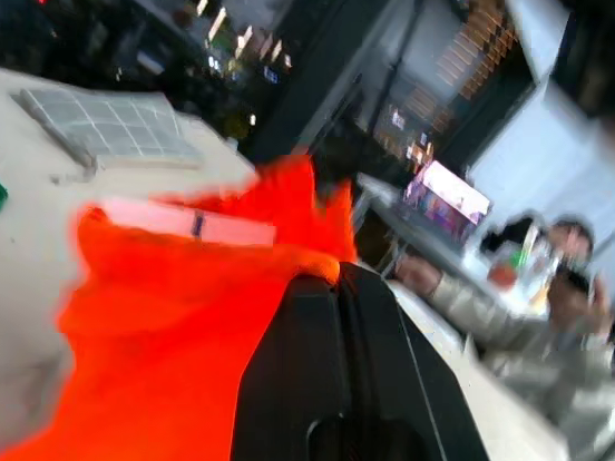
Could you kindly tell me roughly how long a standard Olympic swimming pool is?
50 metres

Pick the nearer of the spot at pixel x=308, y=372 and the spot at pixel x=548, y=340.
the spot at pixel x=308, y=372

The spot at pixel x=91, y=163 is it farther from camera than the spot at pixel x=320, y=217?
yes

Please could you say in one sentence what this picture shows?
A black gripper holds a piece of bright orange-red cloth over a pale surface in a room with large dark windows, with a person off to the right.

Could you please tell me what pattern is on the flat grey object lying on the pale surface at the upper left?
A grid of pale lines

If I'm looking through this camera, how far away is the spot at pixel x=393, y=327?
about 7.1 cm

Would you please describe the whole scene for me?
The view is tilted and blurry, with a black gripper holding bright orange-red fabric above a pale surface. A flat grey object with a grid lies on that surface, and a person in light-coloured clothing is at the right, near a lit screen. Large dark windows in the background show small lights.

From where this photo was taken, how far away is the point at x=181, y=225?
about 11.9 cm

